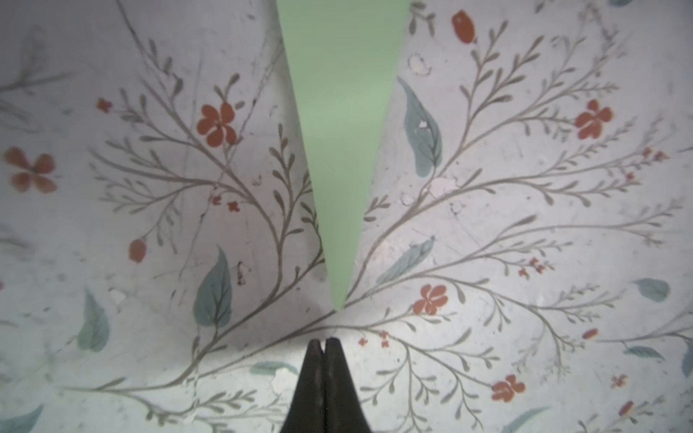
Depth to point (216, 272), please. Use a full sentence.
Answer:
In camera coordinates, point (216, 272) has a depth of 90 millimeters.
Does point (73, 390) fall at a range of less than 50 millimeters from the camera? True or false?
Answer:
False
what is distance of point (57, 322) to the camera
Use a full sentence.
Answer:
The camera sees point (57, 322) at a depth of 88 millimeters.
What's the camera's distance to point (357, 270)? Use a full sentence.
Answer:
Seen from the camera, point (357, 270) lies at a depth of 96 millimeters.
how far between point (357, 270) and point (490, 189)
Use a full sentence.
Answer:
The distance separating point (357, 270) and point (490, 189) is roughly 60 millimeters.
